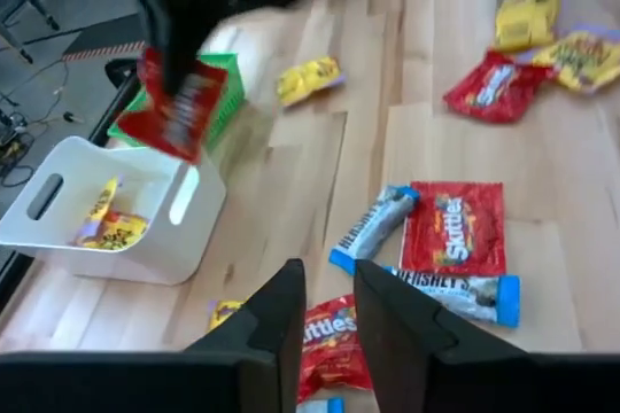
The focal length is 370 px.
jaws-to-green basket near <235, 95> translation	left by 87 millimeters, up by 31 millimeters, forward by 393 millimeters
forward gap from the fingertips along the gripper's pointing direction to the yellow Sour Patch packet near <314, 76>	373 millimeters
fingertip-to-red packet near <455, 224> distance	207 millimeters
